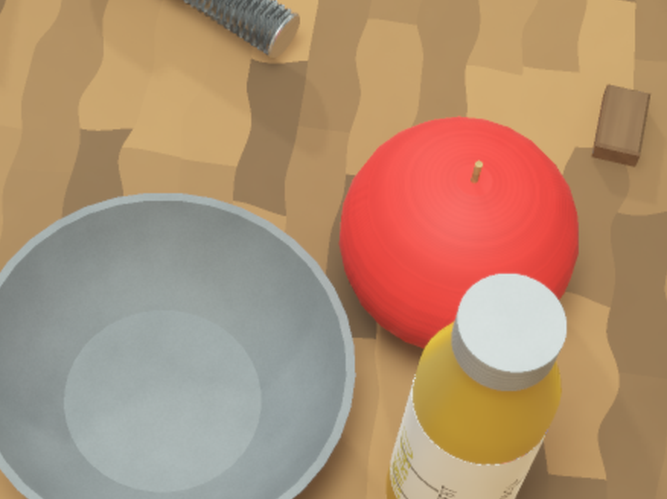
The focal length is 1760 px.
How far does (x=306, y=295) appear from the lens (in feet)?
1.968

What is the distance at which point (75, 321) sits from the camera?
23.97 inches

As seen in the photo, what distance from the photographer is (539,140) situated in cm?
66.9

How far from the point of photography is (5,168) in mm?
646

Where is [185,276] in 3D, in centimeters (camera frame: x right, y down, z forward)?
(-5.2, 0.9, 61.7)

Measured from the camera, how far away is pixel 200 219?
0.608m

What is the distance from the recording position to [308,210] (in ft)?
2.123

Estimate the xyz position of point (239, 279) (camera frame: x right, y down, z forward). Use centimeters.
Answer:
(-3.3, 1.0, 61.4)

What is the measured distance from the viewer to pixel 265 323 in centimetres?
61.1

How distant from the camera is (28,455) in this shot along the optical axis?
57.3 cm

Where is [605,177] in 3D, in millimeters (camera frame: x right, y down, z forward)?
(102, -27, 664)

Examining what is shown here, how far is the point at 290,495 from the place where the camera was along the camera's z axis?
557 millimetres
